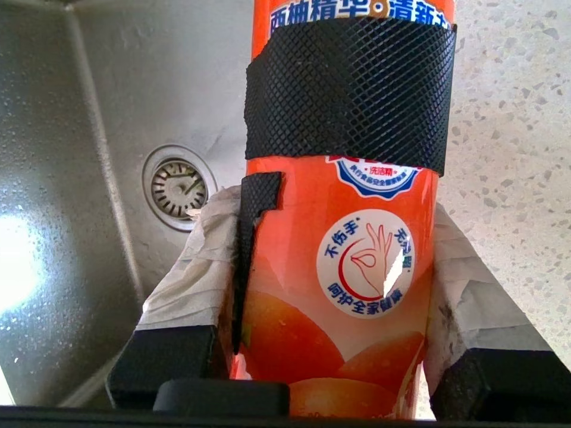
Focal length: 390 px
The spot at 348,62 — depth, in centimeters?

Maybe 9.2 centimeters.

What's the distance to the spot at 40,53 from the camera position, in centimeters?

I'd say 43.9 centimeters.

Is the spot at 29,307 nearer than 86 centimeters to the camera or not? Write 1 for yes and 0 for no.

1

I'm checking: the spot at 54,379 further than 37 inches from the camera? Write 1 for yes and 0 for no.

0

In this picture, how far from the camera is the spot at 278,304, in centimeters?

9.9 centimeters, roughly.

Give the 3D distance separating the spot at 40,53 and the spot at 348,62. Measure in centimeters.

Looks like 47.9 centimeters.

